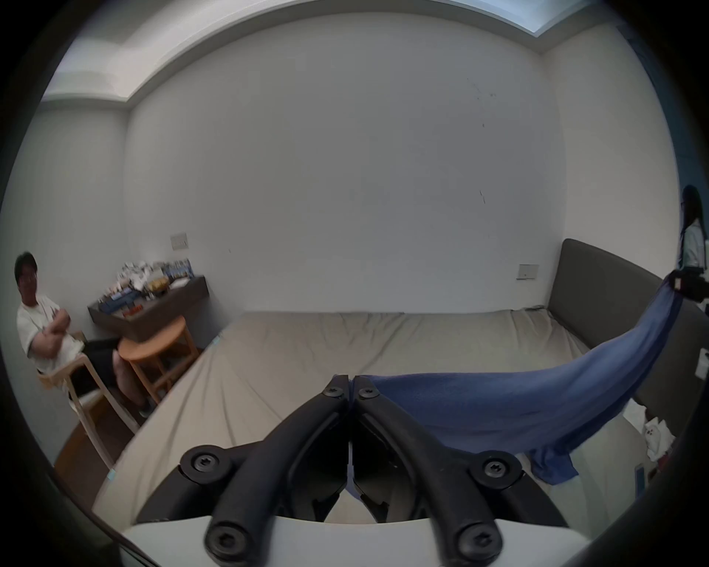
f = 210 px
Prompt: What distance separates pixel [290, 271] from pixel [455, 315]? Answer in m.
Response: 0.937 metres

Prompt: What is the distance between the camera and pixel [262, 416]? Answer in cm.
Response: 53.9 centimetres

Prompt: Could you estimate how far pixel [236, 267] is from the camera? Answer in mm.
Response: 1092 millimetres

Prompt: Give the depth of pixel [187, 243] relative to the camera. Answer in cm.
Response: 105.2 centimetres

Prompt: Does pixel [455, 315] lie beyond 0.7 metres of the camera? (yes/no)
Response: Yes

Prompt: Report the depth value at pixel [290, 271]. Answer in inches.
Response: 42.5 inches

